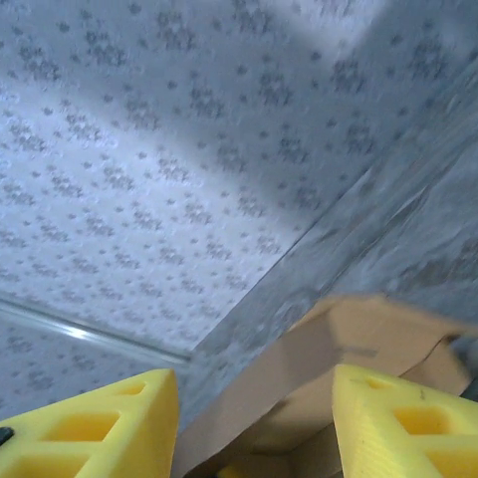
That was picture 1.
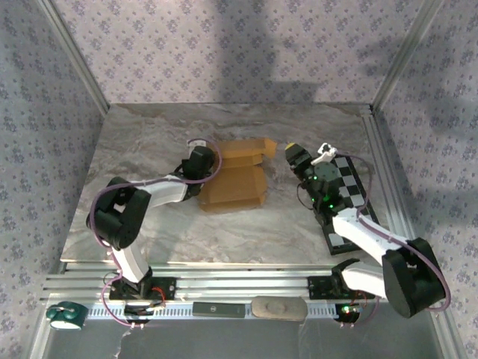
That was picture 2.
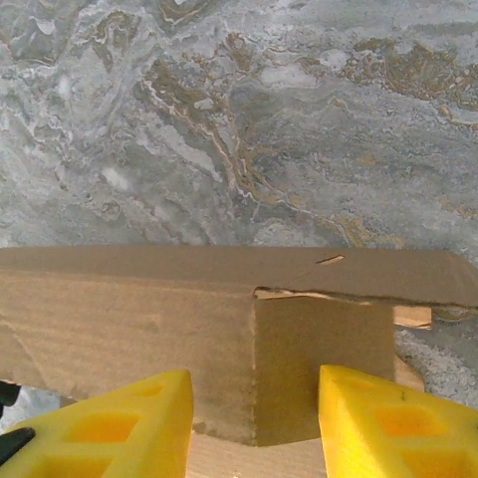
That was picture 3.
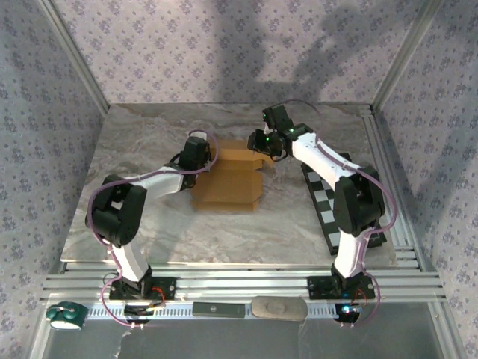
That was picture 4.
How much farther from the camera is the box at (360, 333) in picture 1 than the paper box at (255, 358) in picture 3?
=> 0.136 m
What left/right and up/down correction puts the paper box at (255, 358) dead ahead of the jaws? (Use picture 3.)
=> left by 0.000 m, up by 0.007 m
